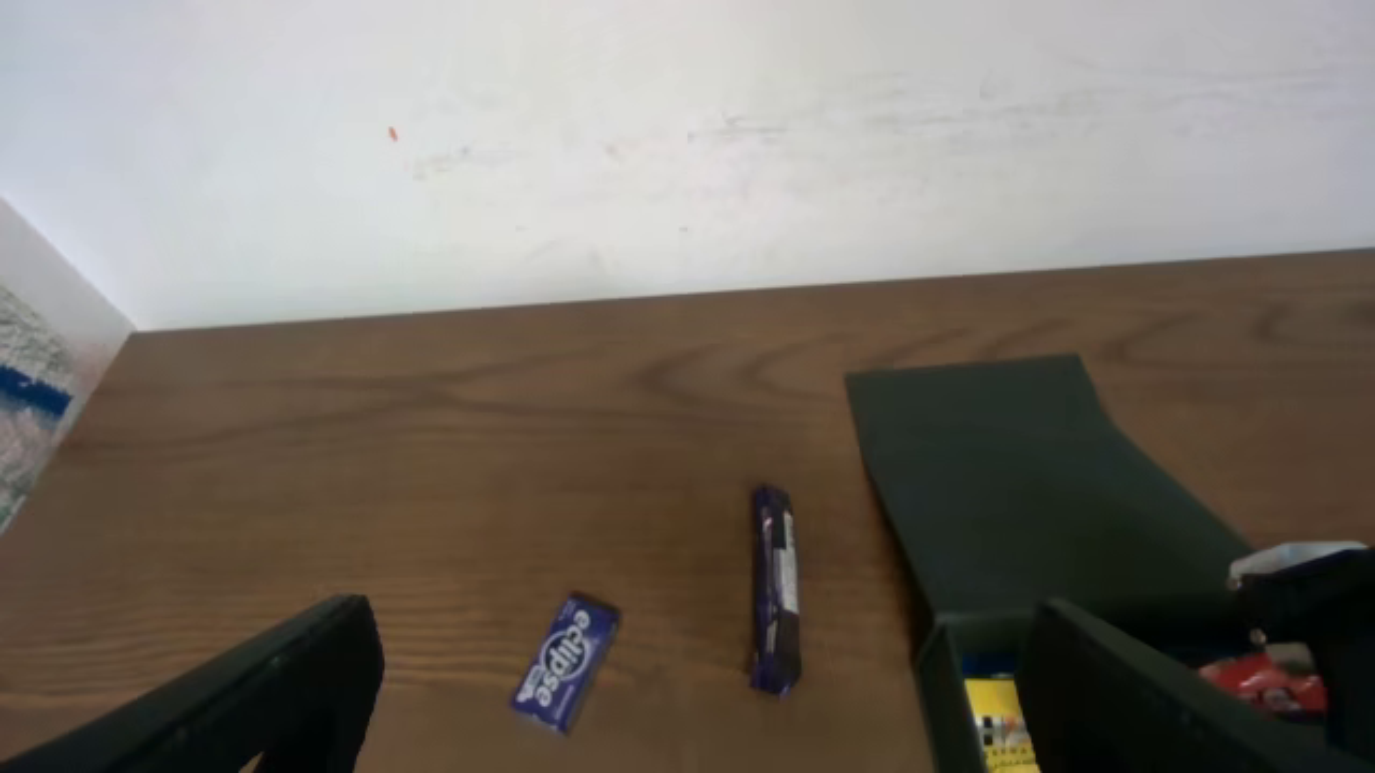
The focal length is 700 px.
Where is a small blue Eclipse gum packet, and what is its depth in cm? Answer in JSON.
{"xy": [555, 683], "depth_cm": 43.1}
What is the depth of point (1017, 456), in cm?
52.3
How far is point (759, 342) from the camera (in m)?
0.624
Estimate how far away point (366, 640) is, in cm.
9.4
